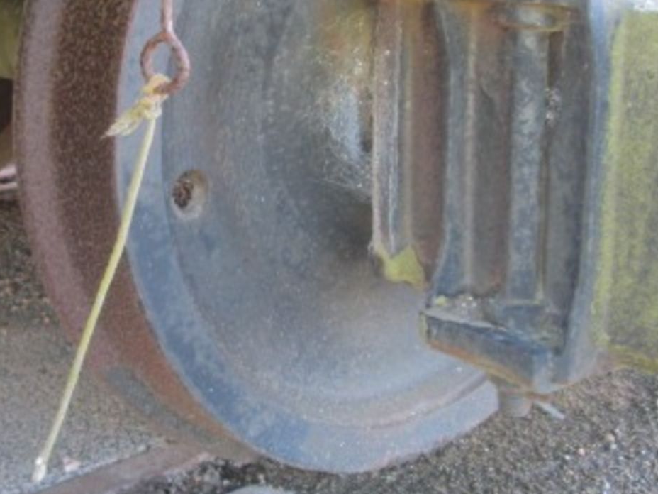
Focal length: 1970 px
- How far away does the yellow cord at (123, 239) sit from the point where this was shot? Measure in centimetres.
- approx. 195.7 cm
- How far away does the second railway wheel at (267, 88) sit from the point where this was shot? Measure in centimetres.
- approx. 231.4 cm
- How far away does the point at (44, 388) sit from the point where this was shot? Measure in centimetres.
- approx. 297.9 cm
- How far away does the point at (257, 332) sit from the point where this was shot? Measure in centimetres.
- approx. 234.4 cm
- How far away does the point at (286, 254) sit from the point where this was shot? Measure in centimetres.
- approx. 238.0 cm
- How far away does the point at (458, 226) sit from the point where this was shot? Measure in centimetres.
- approx. 221.1 cm
